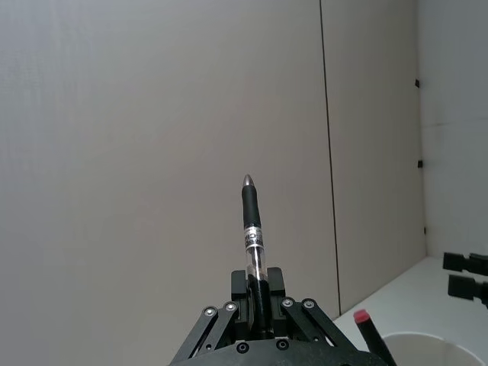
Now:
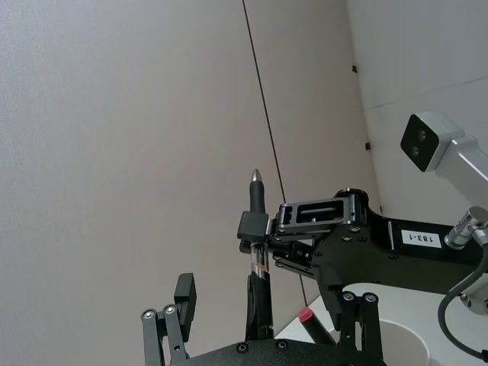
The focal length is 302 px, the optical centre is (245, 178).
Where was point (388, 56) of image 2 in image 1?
[456, 74]
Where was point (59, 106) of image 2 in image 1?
[148, 84]
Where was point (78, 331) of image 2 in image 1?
[136, 294]
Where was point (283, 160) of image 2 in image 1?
[336, 165]
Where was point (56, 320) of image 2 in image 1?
[120, 281]
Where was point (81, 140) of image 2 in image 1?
[162, 118]
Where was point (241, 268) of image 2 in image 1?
[284, 265]
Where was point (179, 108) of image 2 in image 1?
[249, 100]
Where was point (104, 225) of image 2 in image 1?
[171, 200]
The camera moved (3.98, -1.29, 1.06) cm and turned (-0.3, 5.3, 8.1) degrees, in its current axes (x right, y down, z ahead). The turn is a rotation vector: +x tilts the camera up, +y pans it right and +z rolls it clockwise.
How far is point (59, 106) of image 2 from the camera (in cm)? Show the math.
In image 1: (148, 84)
Lens distortion: small
Corrected for the turn = (148, 84) rotated by (0.3, -5.3, -8.1) degrees = (103, 96)
Disparity in x = 103 − 59 = 44 px
Pixels from centre = 103 − 245 = -142 px
Depth = (focal length × move right − pixels from centre × move ahead) / disparity = (302 × 3.98 − (-142) × 1.06) / 44 = (1201.96 − (-150.52)) / 44 = 1352.48 / 44 = 30.7 cm
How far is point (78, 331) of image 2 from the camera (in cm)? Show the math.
In image 1: (136, 294)
Lens distortion: small
Corrected for the turn = (136, 294) rotated by (0.3, -5.3, -8.1) degrees = (122, 313)
Disparity in x = 122 − 78 = 44 px
Pixels from centre = 122 − 245 = -123 px
Depth = (focal length × move right − pixels from centre × move ahead) / disparity = (302 × 3.98 − (-123) × 1.06) / 44 = (1201.96 − (-130.38)) / 44 = 1332.34 / 44 = 30.3 cm
